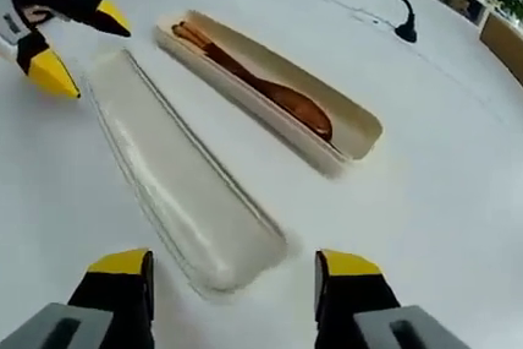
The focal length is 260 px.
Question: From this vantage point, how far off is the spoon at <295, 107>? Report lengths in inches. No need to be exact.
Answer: The depth is 7 inches.

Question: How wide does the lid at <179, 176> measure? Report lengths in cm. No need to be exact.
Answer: 6 centimetres wide.

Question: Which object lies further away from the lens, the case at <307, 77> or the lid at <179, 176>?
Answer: the case

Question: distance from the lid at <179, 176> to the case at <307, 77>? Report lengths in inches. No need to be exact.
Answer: They're about 5 inches apart.

